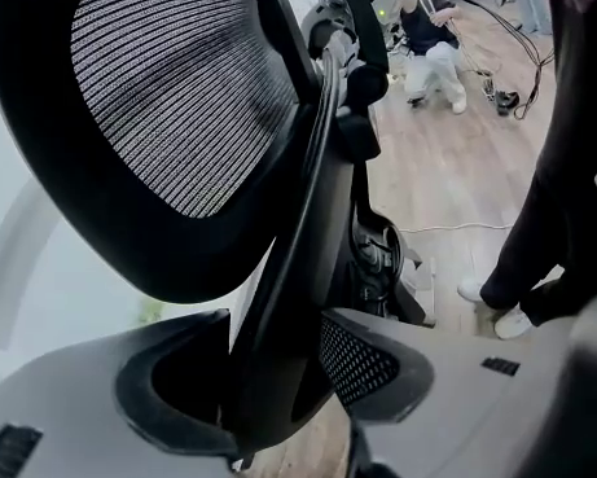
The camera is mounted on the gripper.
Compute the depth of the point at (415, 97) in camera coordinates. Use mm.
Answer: 1255 mm
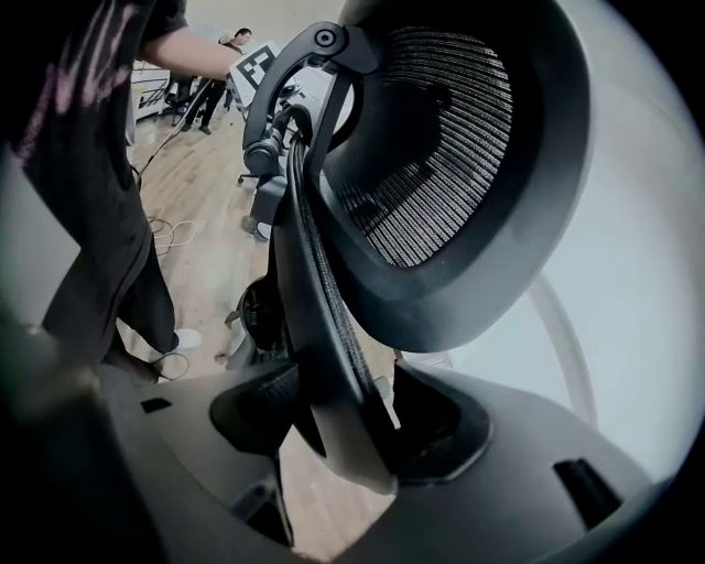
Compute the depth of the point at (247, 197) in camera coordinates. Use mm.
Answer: 1511 mm
